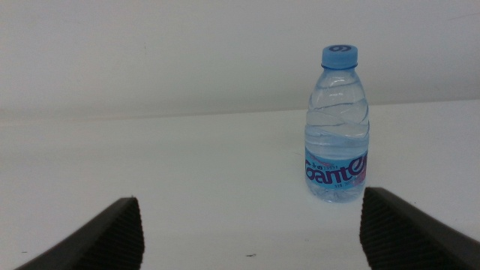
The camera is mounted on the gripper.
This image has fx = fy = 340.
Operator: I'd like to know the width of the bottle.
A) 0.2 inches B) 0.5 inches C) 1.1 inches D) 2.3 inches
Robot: D
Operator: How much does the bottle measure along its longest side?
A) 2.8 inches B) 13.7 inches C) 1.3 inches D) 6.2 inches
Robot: D
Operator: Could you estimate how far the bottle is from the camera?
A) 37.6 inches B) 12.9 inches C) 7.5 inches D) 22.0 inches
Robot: B
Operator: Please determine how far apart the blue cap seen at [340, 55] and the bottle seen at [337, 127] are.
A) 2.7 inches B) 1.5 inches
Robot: A
